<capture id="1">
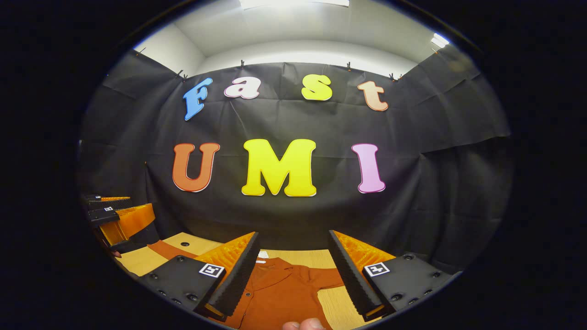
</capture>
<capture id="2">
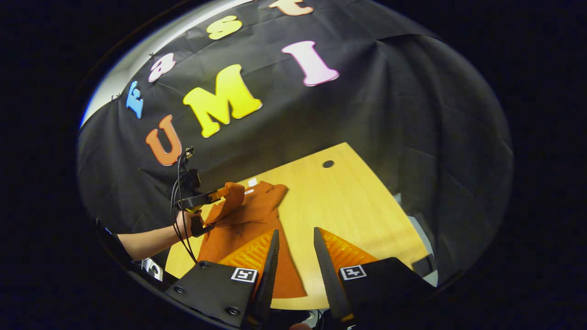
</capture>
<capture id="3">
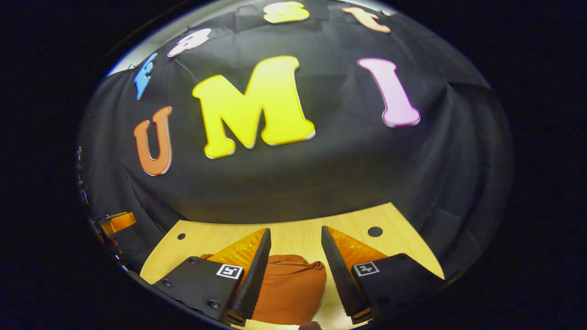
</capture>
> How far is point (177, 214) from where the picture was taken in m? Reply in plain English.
Point (177, 214) has a depth from the camera of 0.589m.
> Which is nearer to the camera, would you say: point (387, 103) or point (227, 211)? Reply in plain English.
In this photo, of point (387, 103) and point (227, 211), the one closer to the camera is point (387, 103).
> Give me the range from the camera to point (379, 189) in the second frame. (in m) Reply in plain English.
Point (379, 189) in the second frame lies at roughly 0.424m from the camera.
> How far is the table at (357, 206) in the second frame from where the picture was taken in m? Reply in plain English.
The table at (357, 206) in the second frame appears at a camera distance of 0.409m.
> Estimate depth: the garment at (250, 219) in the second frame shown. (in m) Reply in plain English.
Looking through the camera, the garment at (250, 219) in the second frame shown is about 0.517m away.
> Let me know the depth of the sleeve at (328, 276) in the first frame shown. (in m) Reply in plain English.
The image puts the sleeve at (328, 276) in the first frame shown at a depth of 0.426m.
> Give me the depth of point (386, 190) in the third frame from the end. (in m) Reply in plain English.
In camera coordinates, point (386, 190) in the third frame from the end has a depth of 0.703m.
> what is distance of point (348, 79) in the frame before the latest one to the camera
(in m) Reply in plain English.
Point (348, 79) in the frame before the latest one sits 0.541m from the camera.
